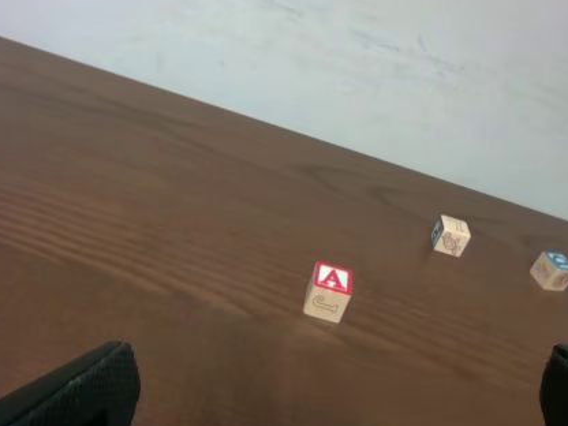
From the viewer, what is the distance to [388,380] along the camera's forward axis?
30.5 centimetres

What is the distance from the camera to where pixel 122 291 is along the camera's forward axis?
0.319 metres

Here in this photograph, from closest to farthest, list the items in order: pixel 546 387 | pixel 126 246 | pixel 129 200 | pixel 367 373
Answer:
pixel 546 387, pixel 367 373, pixel 126 246, pixel 129 200

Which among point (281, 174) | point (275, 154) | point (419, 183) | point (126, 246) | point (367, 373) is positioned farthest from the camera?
point (419, 183)

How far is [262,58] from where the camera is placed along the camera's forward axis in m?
0.604

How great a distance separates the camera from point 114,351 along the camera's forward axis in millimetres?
92

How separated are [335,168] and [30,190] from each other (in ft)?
1.052

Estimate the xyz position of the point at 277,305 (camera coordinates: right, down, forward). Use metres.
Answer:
(-0.004, 0.070, 0.341)

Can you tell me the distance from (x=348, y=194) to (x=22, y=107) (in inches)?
13.98

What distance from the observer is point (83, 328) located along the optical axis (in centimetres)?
28.8

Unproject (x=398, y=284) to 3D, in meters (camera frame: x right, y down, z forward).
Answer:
(0.104, 0.065, 0.395)

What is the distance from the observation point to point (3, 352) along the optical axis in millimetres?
265

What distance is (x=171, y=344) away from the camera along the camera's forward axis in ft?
0.957

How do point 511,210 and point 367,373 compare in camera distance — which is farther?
point 511,210

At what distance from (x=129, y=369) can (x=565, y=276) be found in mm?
473

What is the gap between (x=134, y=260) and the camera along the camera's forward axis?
0.346 metres

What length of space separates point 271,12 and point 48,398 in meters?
0.580

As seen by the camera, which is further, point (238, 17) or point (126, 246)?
point (238, 17)

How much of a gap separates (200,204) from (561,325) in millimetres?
366

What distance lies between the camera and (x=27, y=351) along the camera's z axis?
0.268 meters

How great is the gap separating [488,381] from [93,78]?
56.4 centimetres

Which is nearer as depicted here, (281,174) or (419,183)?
(281,174)

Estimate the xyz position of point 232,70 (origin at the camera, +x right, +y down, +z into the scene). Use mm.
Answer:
(-68, -196, 619)
